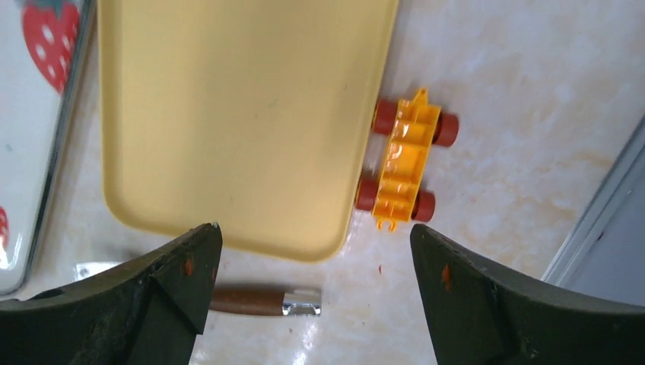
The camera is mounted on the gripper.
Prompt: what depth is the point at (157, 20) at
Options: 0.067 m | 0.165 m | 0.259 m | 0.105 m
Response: 0.259 m

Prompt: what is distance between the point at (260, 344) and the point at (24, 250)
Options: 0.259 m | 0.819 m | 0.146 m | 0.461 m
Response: 0.259 m

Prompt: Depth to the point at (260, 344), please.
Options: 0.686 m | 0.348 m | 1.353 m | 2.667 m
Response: 0.348 m

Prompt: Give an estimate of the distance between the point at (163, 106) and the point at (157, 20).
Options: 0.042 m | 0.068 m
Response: 0.068 m

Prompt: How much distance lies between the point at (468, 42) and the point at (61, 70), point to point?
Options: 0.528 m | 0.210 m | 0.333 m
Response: 0.333 m

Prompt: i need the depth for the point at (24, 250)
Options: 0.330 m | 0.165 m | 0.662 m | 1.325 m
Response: 0.330 m

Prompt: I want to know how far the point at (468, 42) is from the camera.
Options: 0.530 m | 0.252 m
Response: 0.252 m

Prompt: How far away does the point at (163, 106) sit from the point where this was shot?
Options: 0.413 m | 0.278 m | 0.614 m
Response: 0.278 m

